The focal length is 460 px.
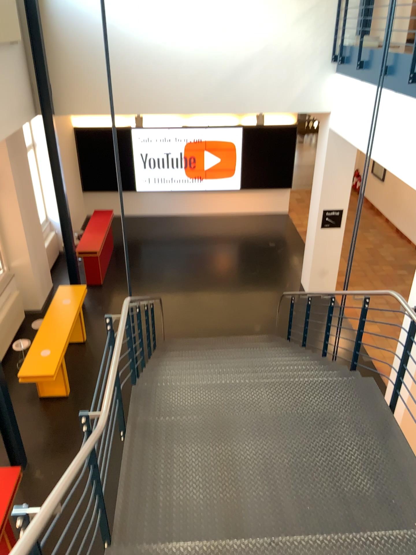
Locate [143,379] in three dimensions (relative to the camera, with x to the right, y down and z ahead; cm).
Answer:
(-62, 105, 448)

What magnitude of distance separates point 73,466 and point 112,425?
154 cm

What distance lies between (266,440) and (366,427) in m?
0.81

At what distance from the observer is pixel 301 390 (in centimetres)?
402

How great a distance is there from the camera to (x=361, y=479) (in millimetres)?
3209

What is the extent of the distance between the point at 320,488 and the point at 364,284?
2.08 metres

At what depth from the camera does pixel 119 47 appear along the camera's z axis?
4.22 m

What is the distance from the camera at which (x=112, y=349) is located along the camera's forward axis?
2910 millimetres

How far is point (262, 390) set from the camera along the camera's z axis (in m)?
4.05

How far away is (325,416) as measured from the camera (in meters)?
3.74

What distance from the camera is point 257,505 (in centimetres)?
304

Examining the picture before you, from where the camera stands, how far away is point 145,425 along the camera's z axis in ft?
11.9

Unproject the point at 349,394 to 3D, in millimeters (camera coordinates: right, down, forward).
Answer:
(1209, 1049, 3943)

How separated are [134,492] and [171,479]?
26cm

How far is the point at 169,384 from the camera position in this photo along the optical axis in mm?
4227

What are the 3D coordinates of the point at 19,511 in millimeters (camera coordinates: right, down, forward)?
(-649, 830, 1598)
